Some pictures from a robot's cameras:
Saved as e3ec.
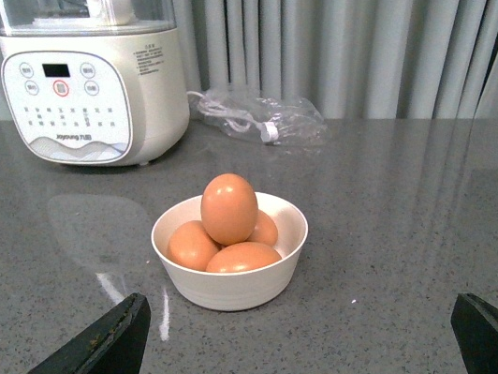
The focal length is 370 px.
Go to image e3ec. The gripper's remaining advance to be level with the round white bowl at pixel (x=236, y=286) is 0.116 m.
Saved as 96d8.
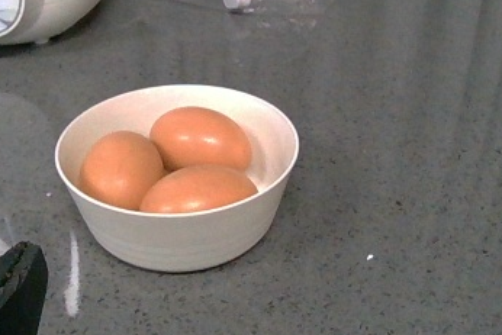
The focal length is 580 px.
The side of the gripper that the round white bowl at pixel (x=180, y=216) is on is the left.
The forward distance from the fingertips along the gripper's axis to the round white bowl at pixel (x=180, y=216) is 0.111 m.
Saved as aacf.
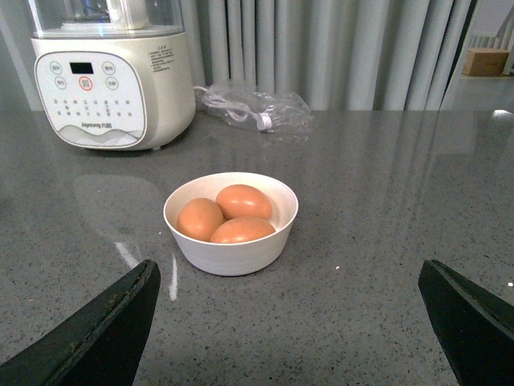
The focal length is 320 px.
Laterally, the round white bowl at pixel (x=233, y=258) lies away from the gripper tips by 0.027 m to the left.
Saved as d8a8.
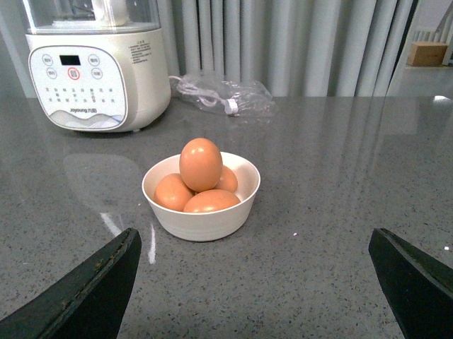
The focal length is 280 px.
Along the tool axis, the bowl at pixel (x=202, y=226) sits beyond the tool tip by 0.117 m.
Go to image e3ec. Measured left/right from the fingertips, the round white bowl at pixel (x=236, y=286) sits 0.027 m to the left.
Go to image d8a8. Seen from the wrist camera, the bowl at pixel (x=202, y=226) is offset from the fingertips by 0.031 m to the left.
